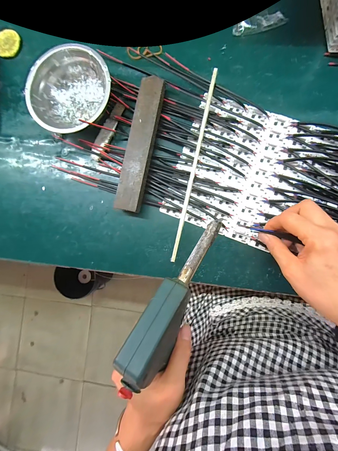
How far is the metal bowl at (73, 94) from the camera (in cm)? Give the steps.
Endpoints: (67, 43), (67, 134)
Real size ≈ 13.8 cm
Size in pixels = 134 - 43 = 91 px
Focal length ≈ 190 px
Distance from the camera = focal length * real size / size in pixels = 190 * 13.8 / 91 = 28.8 cm
